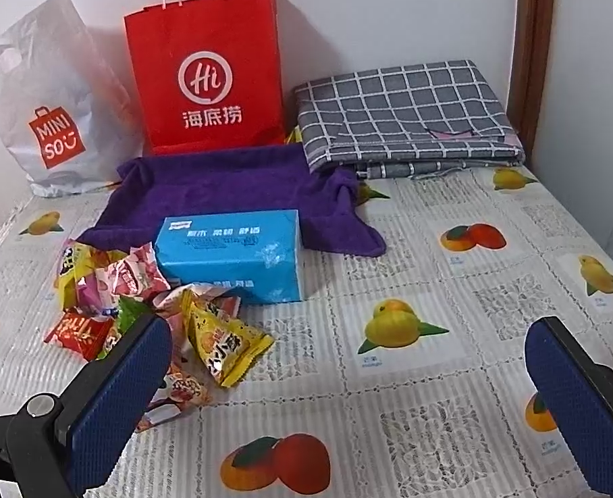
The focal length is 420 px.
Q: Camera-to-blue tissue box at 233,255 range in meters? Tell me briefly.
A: Roughly 0.402 metres.
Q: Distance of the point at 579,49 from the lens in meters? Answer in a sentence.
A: Its depth is about 0.530 metres.
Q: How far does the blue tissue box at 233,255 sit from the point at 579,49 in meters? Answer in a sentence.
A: I'd say 0.640 metres.
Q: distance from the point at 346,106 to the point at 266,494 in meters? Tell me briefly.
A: Around 0.586 metres.
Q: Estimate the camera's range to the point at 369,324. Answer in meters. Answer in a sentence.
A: It's 0.394 metres away.
